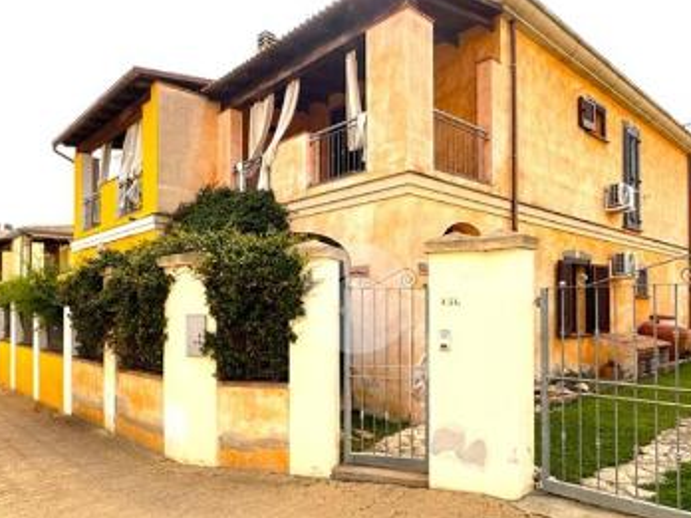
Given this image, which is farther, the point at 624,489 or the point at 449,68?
the point at 449,68

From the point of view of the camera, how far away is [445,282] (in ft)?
16.1

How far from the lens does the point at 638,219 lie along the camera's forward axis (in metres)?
14.3

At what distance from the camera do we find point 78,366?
929 cm

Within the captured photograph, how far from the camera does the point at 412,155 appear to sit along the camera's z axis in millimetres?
8256

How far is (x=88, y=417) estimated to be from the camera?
887 cm

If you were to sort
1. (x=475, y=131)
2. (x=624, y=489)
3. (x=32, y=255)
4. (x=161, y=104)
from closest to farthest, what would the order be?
(x=624, y=489), (x=475, y=131), (x=161, y=104), (x=32, y=255)

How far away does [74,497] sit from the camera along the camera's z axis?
5087 mm

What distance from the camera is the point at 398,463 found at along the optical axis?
5.20m

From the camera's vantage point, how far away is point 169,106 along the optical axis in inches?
492

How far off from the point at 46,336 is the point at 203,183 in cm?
496

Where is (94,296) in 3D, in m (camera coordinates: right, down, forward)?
(-4.11, 0.64, 8.49)

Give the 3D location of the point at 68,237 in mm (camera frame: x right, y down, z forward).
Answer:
(-13392, -981, 25310)

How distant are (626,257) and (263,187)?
9256 millimetres

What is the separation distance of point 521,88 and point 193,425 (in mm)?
8549

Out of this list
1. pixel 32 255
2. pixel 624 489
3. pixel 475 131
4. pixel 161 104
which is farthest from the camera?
pixel 32 255

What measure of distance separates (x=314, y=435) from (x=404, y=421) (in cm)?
247

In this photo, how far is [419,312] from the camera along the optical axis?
8039mm

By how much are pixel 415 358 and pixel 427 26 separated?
545 centimetres

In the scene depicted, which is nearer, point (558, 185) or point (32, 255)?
point (558, 185)

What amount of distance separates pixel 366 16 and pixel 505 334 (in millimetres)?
6983

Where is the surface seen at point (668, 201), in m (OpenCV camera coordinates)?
(10.27, -1.79, 16.20)
